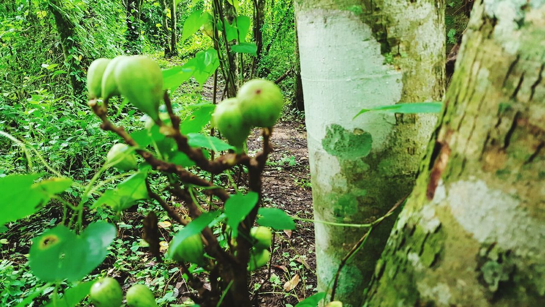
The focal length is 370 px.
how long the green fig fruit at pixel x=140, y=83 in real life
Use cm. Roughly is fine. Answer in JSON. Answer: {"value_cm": 4}
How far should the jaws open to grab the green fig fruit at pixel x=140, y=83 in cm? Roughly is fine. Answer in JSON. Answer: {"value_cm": 3}
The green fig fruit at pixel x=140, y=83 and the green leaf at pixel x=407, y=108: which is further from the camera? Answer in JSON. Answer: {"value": "green leaf"}
